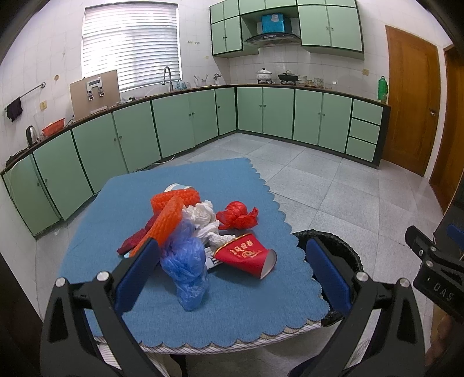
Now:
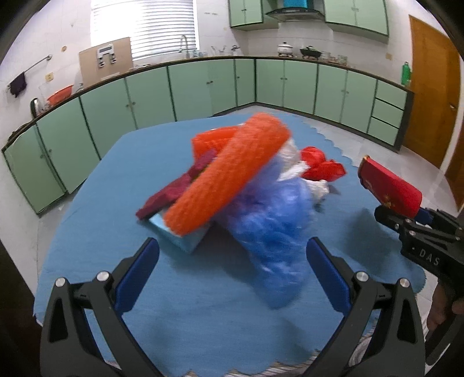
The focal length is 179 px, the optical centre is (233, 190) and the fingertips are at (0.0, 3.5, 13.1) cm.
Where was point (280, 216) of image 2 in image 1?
[181, 259]
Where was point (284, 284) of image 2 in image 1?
[188, 297]
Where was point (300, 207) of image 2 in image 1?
[191, 256]
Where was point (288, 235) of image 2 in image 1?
[186, 270]
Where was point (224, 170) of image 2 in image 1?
[154, 234]
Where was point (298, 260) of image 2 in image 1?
[196, 284]
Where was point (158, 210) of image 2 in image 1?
[128, 250]
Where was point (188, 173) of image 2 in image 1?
[145, 228]
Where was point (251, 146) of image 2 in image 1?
[168, 219]
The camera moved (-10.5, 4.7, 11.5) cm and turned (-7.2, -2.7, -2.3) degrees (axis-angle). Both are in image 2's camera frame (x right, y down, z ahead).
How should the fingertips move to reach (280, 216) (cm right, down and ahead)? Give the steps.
In image 1: (181, 259)
Lens distortion: too large to triangulate
Estimated depth ≈ 13.7 cm
Right of the camera = (x - centre x) × depth / focal length = (280 - 233) × 13.7 / 179 = 3.6 cm
Down from the camera = (y - centre y) × depth / focal length = (216 - 190) × 13.7 / 179 = 2.0 cm
Offset = (right, down, depth) - fingertips = (3.6, 2.0, 13.7) - (0.0, 3.5, 13.1) = (3.6, -1.5, 0.6) cm
Is that point where the fingertips would close? maybe
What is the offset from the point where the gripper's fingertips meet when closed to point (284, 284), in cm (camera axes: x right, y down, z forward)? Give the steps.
In image 1: (188, 297)
Lens distortion: too large to triangulate
Estimated depth ≈ 13.3 cm
Right of the camera ≈ 4.3 cm
Down from the camera ≈ 8.1 cm
Offset = (right, down, depth) - fingertips = (4.3, 8.1, 13.3) - (0.0, 3.5, 13.1) = (4.3, 4.6, 0.2) cm
Is that point where the fingertips would close? no
